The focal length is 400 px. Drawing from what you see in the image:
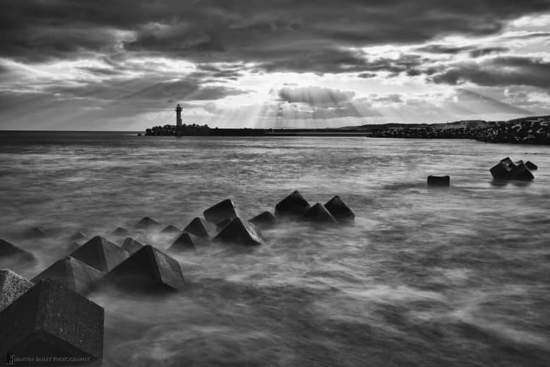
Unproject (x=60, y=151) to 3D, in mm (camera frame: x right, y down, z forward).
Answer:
(-23676, -3544, 44469)

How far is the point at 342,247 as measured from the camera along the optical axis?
6656 millimetres

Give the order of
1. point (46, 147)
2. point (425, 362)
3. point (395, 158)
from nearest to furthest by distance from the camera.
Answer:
point (425, 362)
point (395, 158)
point (46, 147)

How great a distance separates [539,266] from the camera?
5656 millimetres

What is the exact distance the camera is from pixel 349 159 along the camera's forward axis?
31297 mm

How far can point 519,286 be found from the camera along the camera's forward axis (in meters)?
4.89

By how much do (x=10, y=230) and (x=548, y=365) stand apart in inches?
363

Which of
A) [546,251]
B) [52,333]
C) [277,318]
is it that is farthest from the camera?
[546,251]

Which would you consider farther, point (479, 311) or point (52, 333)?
point (479, 311)

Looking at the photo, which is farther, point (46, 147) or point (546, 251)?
point (46, 147)

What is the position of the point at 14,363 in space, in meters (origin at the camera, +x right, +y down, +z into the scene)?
(-1.60, 1.10, 2.48)

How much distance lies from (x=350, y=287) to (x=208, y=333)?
195 centimetres

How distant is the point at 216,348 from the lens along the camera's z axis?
133 inches

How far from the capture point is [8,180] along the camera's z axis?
1725 centimetres

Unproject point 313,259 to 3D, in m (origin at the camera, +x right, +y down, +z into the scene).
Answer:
(0.57, 1.14, 6.05)

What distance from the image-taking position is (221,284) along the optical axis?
4.93 metres

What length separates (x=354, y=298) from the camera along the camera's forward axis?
4.48 metres

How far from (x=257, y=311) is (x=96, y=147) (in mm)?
56854

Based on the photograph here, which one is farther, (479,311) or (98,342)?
(479,311)

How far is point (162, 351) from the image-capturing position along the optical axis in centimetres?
332

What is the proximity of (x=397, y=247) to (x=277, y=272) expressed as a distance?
95.8 inches

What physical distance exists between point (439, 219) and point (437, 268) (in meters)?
3.80

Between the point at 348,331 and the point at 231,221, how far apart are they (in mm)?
3440
